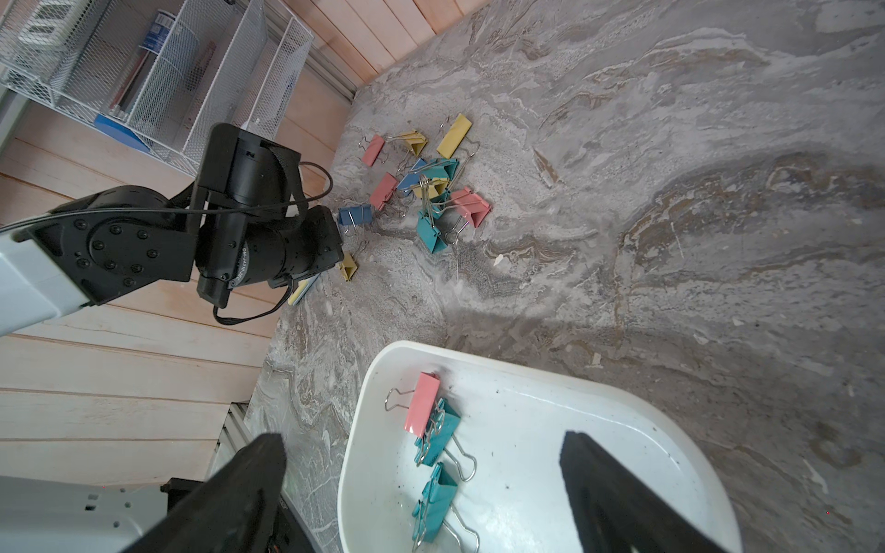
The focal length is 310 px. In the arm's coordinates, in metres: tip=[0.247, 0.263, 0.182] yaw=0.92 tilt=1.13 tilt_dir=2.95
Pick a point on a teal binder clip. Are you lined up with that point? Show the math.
Teal binder clip: at (444, 421)
Going straight down, the gripper lands at: (603, 448)
Error right in the picture ≈ -0.115 m
Error up in the picture ≈ 0.018 m
Picture right, in the arm's axes = (cos(yaw), sin(yaw)) = (cos(0.92), sin(0.92)) = (0.606, 0.796)
Picture up, in the arm's axes = (-sin(yaw), cos(yaw)) = (-0.796, 0.606)
Move = error right × picture right + error up × picture up = -0.115 × (0.606, 0.796) + 0.018 × (-0.796, 0.606) = (-0.084, -0.081) m
Target = tip + move = (0.247, 0.263) + (-0.084, -0.081) = (0.163, 0.182) m
Distance to move = √((-0.084)² + (-0.081)²) = 0.117 m
Lined up (within 0.02 m)? 0.117 ≥ 0.02, so no
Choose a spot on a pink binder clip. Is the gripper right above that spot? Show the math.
Pink binder clip: at (471, 206)
Going straight down, the gripper lands at: (603, 448)
Error right in the picture ≈ -0.077 m
Error up in the picture ≈ 0.219 m
Picture right, in the arm's axes = (cos(yaw), sin(yaw)) = (cos(0.92), sin(0.92)) = (0.606, 0.796)
Picture up, in the arm's axes = (-sin(yaw), cos(yaw)) = (-0.796, 0.606)
Move = error right × picture right + error up × picture up = -0.077 × (0.606, 0.796) + 0.219 × (-0.796, 0.606) = (-0.221, 0.071) m
Target = tip + move = (0.247, 0.263) + (-0.221, 0.071) = (0.026, 0.334) m
Distance to move = √((-0.221)² + 0.071²) = 0.232 m
Lined up (within 0.02 m)? 0.232 ≥ 0.02, so no
